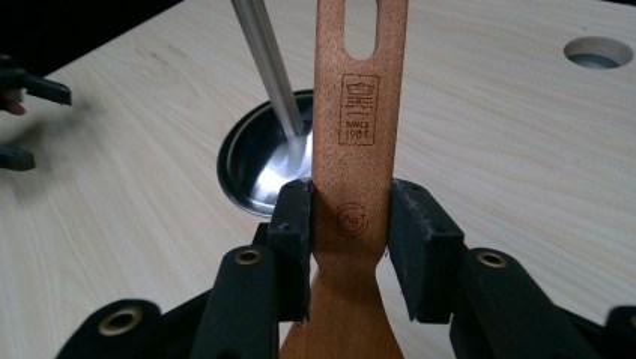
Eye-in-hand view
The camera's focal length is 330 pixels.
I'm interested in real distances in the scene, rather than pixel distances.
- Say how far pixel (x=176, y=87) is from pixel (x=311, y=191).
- It comes to 346 mm.
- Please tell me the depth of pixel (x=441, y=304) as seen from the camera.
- It's roughly 74 mm from the lens.
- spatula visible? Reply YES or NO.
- YES.
